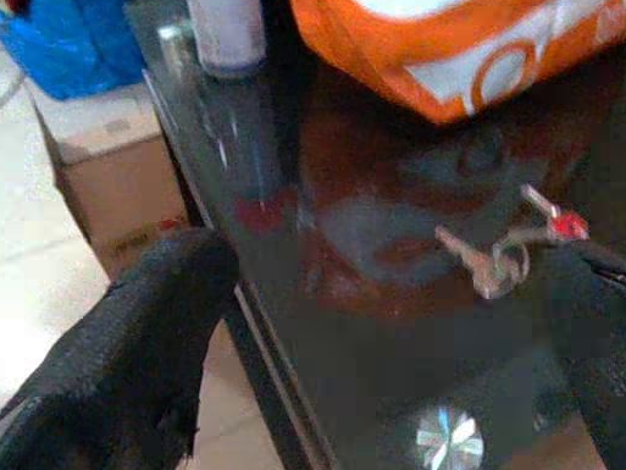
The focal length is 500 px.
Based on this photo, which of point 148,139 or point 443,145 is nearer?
point 443,145

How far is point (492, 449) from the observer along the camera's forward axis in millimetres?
213

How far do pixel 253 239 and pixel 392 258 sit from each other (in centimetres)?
8.6

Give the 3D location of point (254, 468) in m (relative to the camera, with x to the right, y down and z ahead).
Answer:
(-0.087, 0.348, 0.749)

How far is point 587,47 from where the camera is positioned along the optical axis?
36.8 cm

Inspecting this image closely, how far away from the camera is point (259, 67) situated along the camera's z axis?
0.426 m

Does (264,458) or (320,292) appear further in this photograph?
(264,458)

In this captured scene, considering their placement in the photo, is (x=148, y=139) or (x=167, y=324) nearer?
(x=167, y=324)

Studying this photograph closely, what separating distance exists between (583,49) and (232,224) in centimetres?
29.8

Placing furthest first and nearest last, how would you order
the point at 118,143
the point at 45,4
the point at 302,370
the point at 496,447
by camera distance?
the point at 45,4 > the point at 118,143 > the point at 302,370 > the point at 496,447

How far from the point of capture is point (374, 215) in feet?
1.012

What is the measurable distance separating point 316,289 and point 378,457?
94 mm

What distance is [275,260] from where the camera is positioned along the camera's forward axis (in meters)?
0.295

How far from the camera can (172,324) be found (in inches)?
2.91

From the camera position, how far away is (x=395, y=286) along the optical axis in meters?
0.272

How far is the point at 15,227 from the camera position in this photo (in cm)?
108.0

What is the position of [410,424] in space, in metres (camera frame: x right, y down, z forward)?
(0.044, 0.086, 0.224)

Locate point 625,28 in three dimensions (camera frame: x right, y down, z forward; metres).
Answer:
(0.253, -0.167, 0.381)

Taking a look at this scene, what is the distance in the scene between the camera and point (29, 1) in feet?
4.009

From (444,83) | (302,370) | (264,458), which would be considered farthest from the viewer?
(264,458)

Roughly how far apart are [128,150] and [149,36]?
14.53 inches

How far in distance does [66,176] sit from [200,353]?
79.2cm
